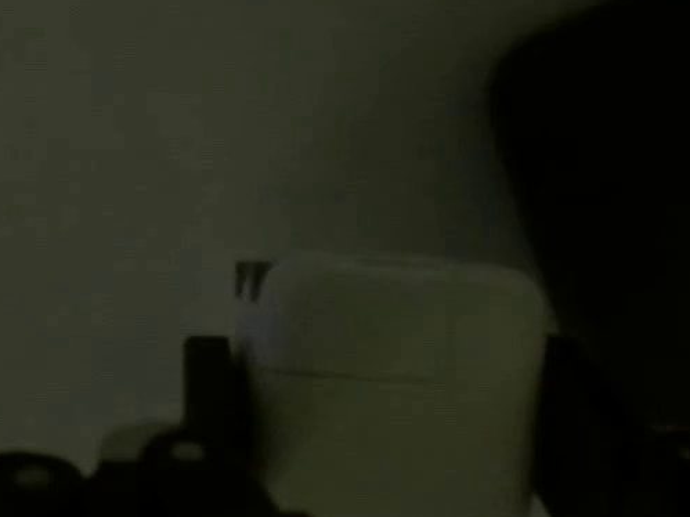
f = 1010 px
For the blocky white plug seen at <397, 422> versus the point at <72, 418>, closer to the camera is the blocky white plug seen at <397, 422>.
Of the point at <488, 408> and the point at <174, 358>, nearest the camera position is the point at <488, 408>.
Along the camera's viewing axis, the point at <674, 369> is 0.207 metres out.
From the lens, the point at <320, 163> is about 0.189 metres away.
